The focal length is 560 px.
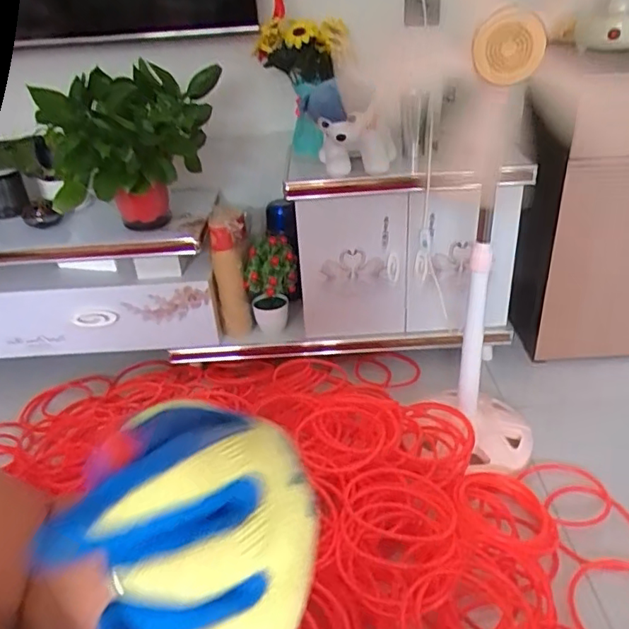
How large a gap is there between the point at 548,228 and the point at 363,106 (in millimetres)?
545

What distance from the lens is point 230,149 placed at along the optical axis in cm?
136.5

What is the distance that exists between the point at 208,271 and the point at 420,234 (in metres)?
0.496

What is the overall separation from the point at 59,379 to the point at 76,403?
8.8cm

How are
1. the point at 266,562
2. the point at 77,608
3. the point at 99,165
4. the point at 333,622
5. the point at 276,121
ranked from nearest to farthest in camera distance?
1. the point at 266,562
2. the point at 77,608
3. the point at 333,622
4. the point at 99,165
5. the point at 276,121

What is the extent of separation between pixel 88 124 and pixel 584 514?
122.2 cm

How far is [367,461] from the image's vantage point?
102.0cm

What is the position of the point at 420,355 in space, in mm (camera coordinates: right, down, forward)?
(266, 102, 1420)

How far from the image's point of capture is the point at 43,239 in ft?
4.502

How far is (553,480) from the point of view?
3.610ft

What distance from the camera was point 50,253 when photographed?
1372 mm

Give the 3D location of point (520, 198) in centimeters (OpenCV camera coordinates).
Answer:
(44.8, -25.3, 122.7)

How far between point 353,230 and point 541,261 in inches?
19.76

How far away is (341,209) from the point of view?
121.5 cm

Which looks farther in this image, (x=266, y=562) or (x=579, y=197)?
(x=579, y=197)

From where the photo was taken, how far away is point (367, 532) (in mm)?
870

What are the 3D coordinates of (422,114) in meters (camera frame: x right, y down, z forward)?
(0.216, -0.400, 1.125)

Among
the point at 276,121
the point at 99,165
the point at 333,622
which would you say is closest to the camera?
the point at 333,622

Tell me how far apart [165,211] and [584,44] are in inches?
36.06

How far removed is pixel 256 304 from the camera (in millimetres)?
1391

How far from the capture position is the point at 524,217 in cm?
128.8

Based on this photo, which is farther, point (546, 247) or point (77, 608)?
point (546, 247)
